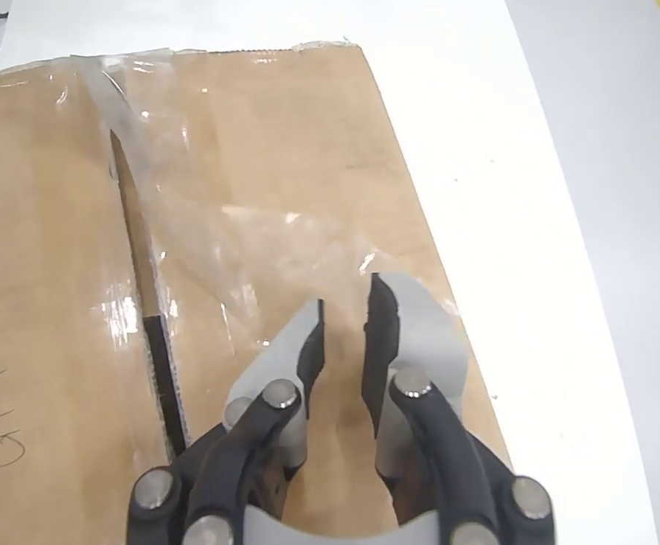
nearer item, the point at (36, 94) vs the point at (218, 29): The point at (36, 94).
nearer item, the point at (481, 136) vs the point at (647, 65): The point at (481, 136).
viewer distance to the point at (474, 467): 0.065 meters.
the point at (340, 377) camera distance: 0.135 meters.
the point at (467, 150) depth from viewpoint: 0.392 meters.
